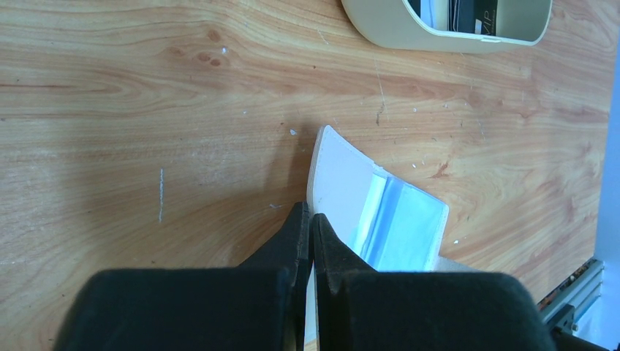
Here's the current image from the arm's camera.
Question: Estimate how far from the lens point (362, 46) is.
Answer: approx. 0.190 meters

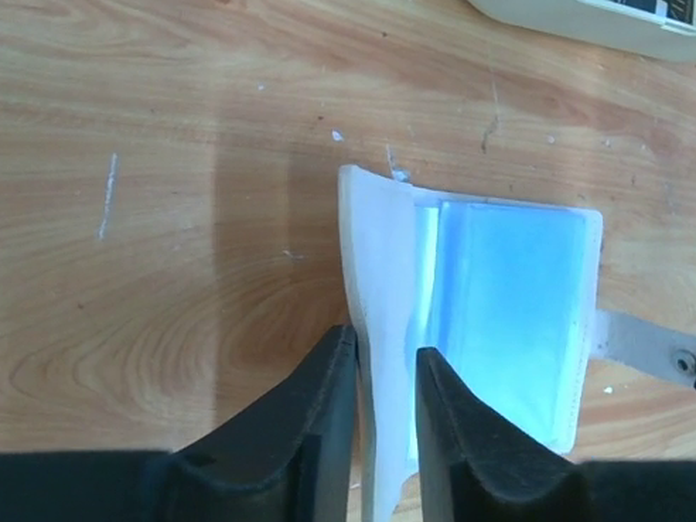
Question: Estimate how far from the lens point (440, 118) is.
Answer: approx. 0.217 meters

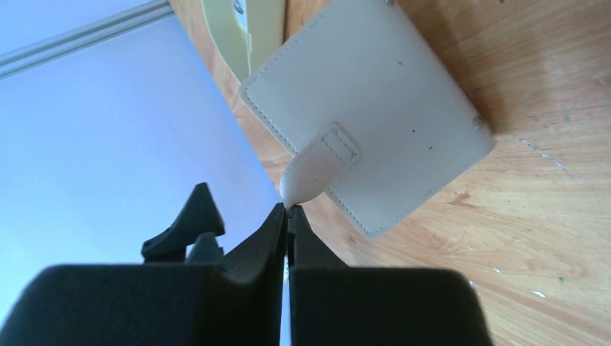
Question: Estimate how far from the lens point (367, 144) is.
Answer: approx. 0.148 meters

